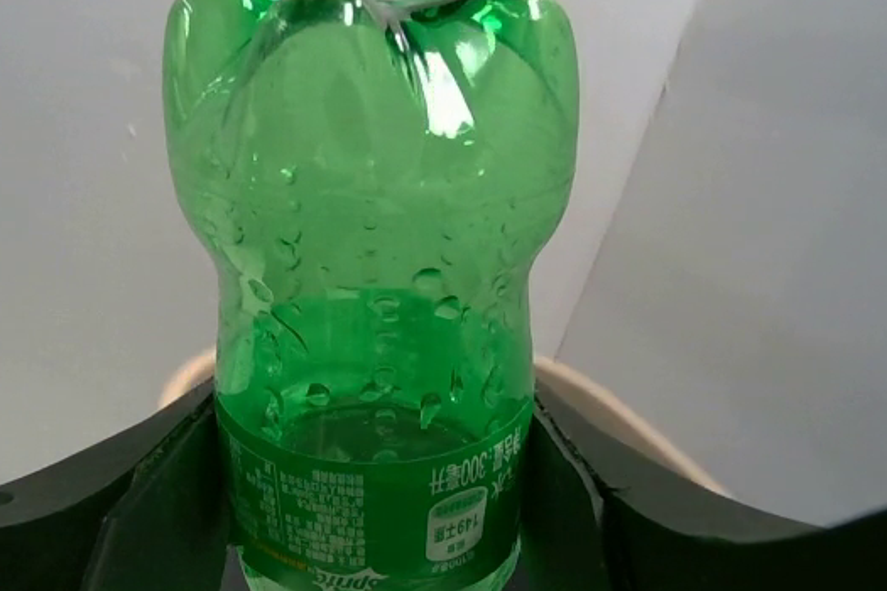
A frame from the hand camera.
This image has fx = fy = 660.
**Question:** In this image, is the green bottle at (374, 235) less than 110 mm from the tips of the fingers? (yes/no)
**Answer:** yes

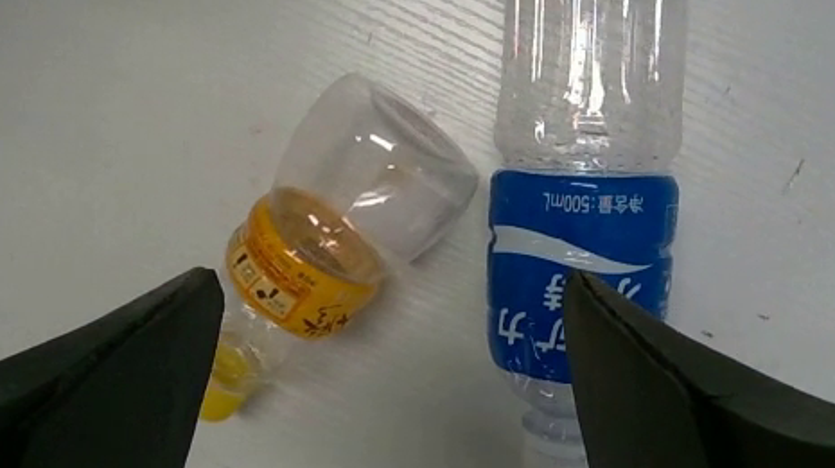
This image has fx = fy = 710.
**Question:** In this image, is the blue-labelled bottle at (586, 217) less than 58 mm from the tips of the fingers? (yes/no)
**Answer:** no

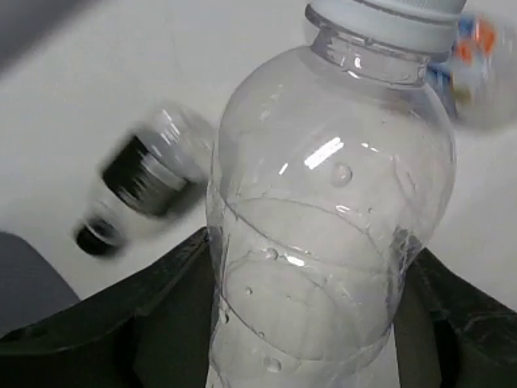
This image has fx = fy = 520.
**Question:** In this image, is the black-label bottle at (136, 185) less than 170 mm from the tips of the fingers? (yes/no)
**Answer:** no

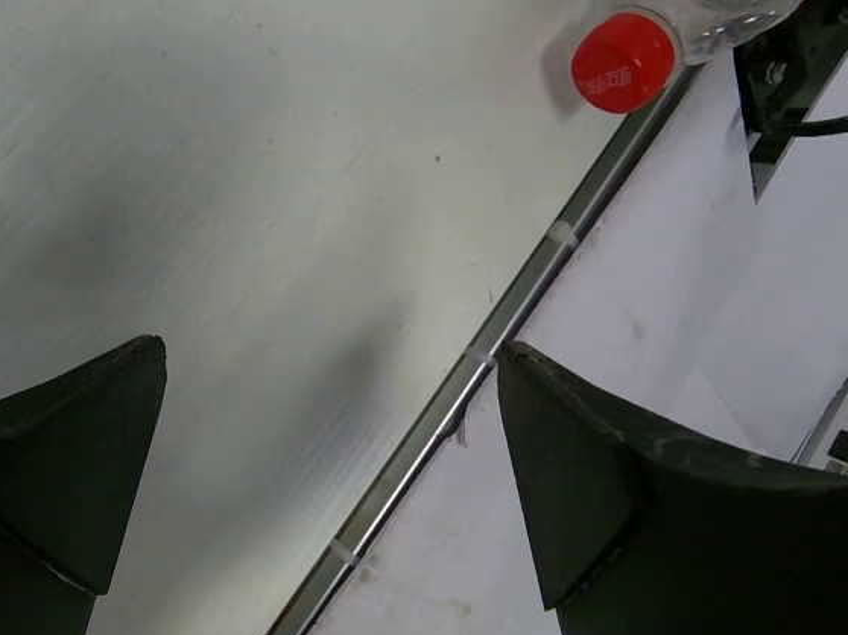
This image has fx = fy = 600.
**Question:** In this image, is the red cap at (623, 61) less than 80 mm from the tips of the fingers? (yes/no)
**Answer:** no

